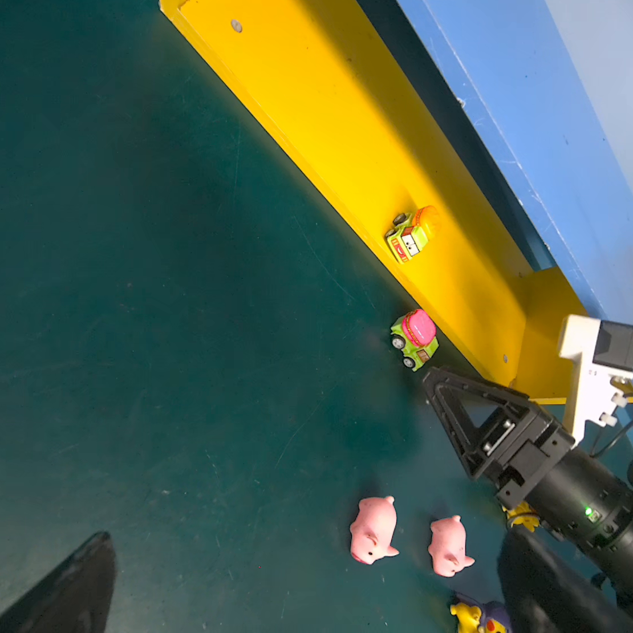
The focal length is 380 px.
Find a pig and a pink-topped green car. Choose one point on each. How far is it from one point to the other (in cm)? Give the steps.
Pig: at (374, 524), depth ≈ 28.8 cm
Pink-topped green car: at (413, 329), depth ≈ 34.0 cm
Offset in the image plane ≈ 14.1 cm
Depth offset = 34.0 - 28.8 = 5.2 cm
Straight-line distance = √(offset in the image plane² + depth offset²) = √(14.1² + 5.2²) = 15.0 cm
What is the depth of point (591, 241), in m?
0.309
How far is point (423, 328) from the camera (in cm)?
34.4
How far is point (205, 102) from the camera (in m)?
0.277
